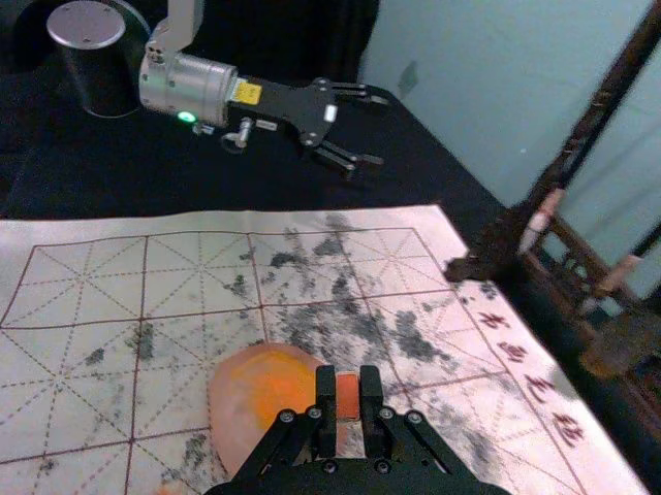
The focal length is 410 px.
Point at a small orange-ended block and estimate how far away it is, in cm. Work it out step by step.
Position in the image: (347, 381)
Endpoints: (347, 373), (348, 420)
Span in the image = sqrt((348 - 347)^2 + (420 - 373)^2) = 47 px
Real span ≈ 1.7 cm
Distance = focal length * real span / span in the image = 410 * 1.7 / 47 = 14.8 cm
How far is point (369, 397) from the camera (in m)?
0.151
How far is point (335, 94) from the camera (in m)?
0.394
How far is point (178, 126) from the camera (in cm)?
58.2
